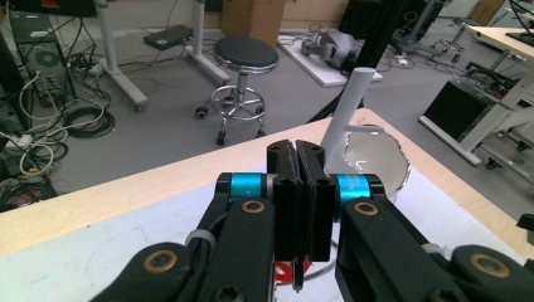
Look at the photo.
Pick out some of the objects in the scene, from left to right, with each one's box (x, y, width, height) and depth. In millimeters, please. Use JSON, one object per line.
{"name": "black cable", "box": [0, 180, 57, 33], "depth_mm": 1024}
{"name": "black computer tower", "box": [10, 11, 66, 95], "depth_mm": 1209}
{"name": "black cable", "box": [28, 142, 41, 20], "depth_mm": 1153}
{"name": "black cable", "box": [63, 108, 52, 30], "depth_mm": 1364}
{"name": "black box", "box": [144, 25, 47, 25], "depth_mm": 2115}
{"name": "black round stool", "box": [195, 36, 83, 109], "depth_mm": 1259}
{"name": "cardboard box", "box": [220, 0, 66, 47], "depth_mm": 2107}
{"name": "white cylindrical tube", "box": [321, 67, 54, 97], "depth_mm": 268}
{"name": "white desk", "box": [419, 26, 115, 139], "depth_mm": 1635}
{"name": "black computer tower", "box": [423, 81, 73, 61], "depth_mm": 1868}
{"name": "black round stool", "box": [432, 18, 48, 45], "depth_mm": 3411}

